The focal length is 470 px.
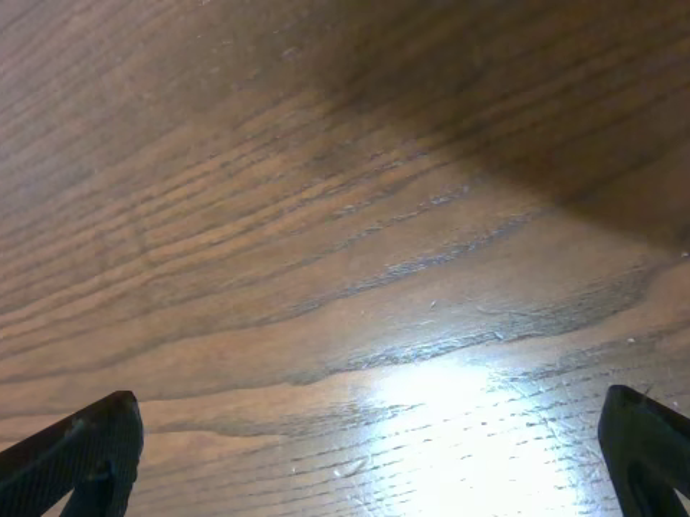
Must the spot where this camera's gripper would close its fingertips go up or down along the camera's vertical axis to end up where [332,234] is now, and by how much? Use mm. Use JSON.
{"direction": "up", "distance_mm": 43}

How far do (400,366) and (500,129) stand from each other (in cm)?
8.8

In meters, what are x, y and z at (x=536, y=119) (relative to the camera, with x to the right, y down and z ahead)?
(0.059, -0.043, 0.141)

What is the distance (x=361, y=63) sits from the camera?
0.510 ft

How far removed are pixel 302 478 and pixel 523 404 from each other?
0.094 metres

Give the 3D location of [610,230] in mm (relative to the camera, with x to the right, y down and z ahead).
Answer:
(82, -9, 139)

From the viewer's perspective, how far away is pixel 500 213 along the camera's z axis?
14.9cm

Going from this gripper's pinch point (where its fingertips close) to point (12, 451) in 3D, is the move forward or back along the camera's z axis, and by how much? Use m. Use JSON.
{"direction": "back", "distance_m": 0.023}

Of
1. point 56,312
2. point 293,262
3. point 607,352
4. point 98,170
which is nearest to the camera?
point 607,352

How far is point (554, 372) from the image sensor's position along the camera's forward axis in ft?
0.497

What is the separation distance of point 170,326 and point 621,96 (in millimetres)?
184

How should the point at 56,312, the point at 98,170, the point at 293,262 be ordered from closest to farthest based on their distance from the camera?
the point at 293,262 → the point at 98,170 → the point at 56,312

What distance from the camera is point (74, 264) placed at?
0.210 meters

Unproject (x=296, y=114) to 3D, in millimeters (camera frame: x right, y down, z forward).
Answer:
(-17, -51, 165)

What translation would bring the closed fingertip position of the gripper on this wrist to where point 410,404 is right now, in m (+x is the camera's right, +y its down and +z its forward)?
(0.020, 0.019, 0.075)

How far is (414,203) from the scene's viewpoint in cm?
15.7

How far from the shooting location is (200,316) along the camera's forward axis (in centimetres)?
19.3

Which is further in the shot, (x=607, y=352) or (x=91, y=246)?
(x=91, y=246)

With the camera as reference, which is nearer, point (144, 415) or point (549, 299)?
point (549, 299)

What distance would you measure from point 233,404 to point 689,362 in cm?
16.5

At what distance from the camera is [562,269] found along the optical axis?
0.145m

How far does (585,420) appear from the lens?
0.494ft

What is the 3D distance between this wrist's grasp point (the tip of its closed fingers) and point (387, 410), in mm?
82

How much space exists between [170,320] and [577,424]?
6.29 inches

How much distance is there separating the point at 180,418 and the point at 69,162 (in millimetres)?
119

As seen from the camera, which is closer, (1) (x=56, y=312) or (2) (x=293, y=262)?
(2) (x=293, y=262)

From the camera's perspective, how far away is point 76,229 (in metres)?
0.206
